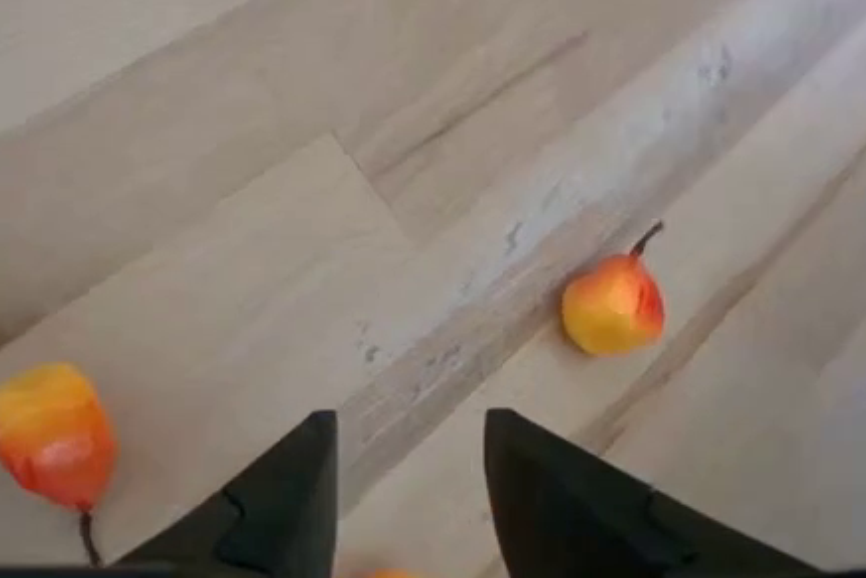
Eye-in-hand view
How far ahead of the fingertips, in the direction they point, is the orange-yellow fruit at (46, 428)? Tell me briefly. 2.7 centimeters in the pointing direction.
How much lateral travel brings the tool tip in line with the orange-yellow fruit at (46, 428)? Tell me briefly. Probably 7.6 centimeters left.
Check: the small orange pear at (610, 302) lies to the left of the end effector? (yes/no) no
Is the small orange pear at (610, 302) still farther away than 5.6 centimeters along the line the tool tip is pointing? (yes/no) yes
